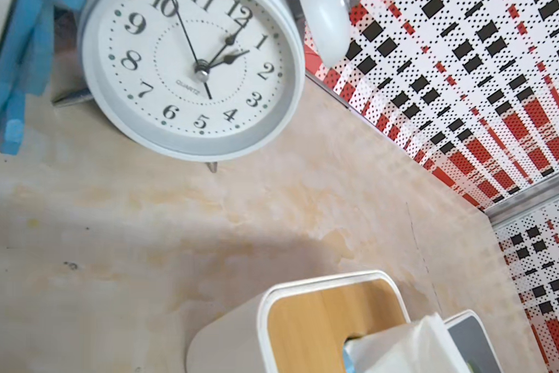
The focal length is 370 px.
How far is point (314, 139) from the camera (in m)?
0.374
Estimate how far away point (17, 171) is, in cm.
16.4
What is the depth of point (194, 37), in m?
0.174
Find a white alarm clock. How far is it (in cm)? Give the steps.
Position in the image: (201, 6)
Edge pixels: (79, 29), (350, 29)
Span in pixels = 350 − 79 = 271 px
Real span ≈ 11.8 cm
Depth = focal length × real span ÷ span in pixels = 370 × 11.8 ÷ 271 = 16.1 cm
